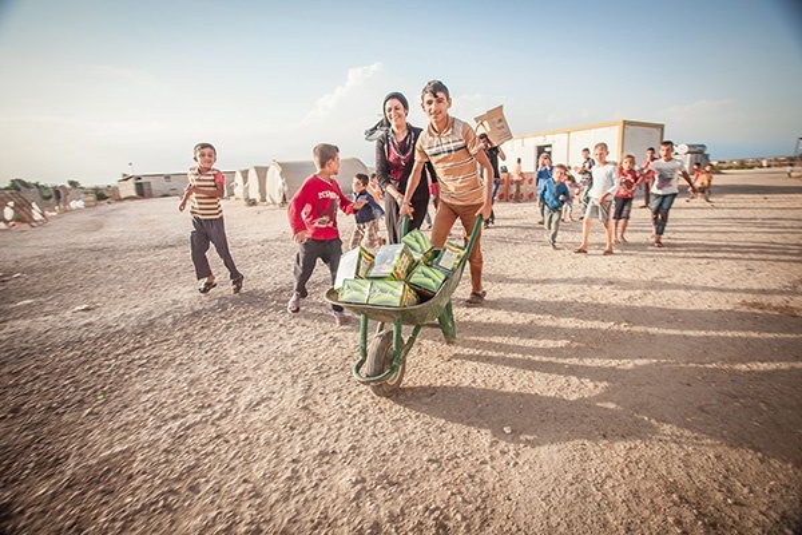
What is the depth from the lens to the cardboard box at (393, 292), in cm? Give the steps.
Opposite edges: (368, 293), (418, 296)
Actual size parallel to the image plane ≈ 33.3 cm
Apparent size = √((418 − 368)² + (296 − 293)²) = 50 px
Focal length ≈ 340 px
Depth = focal length × actual size ÷ apparent size = 340 × 33.3 ÷ 50 = 226.4 cm
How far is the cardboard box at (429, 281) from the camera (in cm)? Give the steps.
Opposite edges: (413, 269), (442, 286)
Actual size parallel to the image plane ≈ 25.1 cm
Apparent size = √((442 − 413)² + (286 − 269)²) = 34 px
Depth = focal length × actual size ÷ apparent size = 340 × 25.1 ÷ 34 = 251.0 cm
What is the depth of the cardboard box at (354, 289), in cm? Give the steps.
Opposite edges: (338, 291), (370, 291)
Actual size parallel to the image plane ≈ 22.0 cm
Apparent size = 370 − 338 = 32 px
Depth = focal length × actual size ÷ apparent size = 340 × 22.0 ÷ 32 = 233.8 cm
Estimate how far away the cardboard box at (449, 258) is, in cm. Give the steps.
Opposite edges: (456, 244), (445, 269)
Actual size parallel to the image plane ≈ 23.5 cm
Apparent size = √((456 − 445)² + (269 − 244)²) = 27 px
Depth = focal length × actual size ÷ apparent size = 340 × 23.5 ÷ 27 = 295.9 cm
